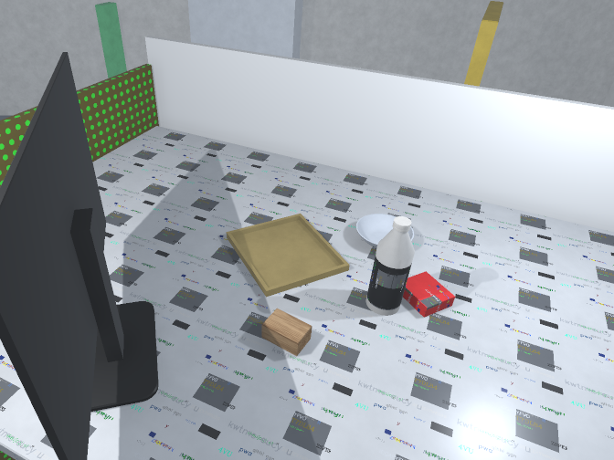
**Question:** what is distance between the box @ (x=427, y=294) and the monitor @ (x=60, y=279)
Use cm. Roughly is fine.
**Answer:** It's about 66 centimeters.

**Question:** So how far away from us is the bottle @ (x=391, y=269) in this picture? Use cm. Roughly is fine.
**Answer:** About 82 centimeters.

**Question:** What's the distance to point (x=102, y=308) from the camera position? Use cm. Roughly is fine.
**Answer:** Roughly 66 centimeters.

